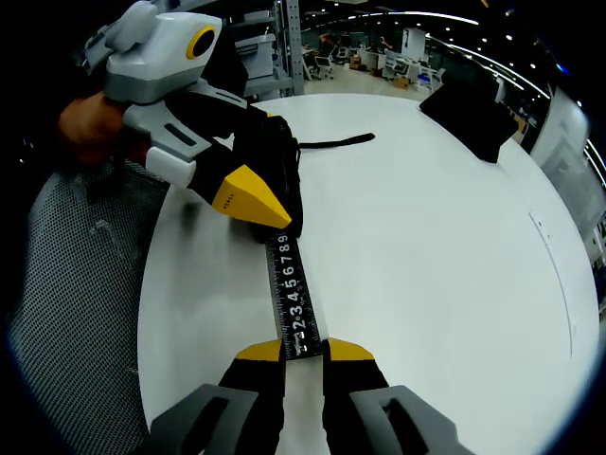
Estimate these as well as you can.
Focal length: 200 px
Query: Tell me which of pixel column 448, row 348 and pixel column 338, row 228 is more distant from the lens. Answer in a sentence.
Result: Ranking pixel column 448, row 348 and pixel column 338, row 228 by depth, the farther comes out as pixel column 338, row 228.
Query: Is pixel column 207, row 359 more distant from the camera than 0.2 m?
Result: No.
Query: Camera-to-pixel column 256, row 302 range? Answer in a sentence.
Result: Relative to the camera, pixel column 256, row 302 sits at a depth of 0.145 m.
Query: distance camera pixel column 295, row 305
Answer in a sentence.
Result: Pixel column 295, row 305 lies at roughly 0.117 m from the camera.
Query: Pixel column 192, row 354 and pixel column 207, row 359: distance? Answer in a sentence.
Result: The actual distance between pixel column 192, row 354 and pixel column 207, row 359 is close to 0.015 m.
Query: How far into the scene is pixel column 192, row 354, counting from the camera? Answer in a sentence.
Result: Pixel column 192, row 354 appears at a camera distance of 0.122 m.
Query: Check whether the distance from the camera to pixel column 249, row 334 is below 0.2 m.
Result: Yes.
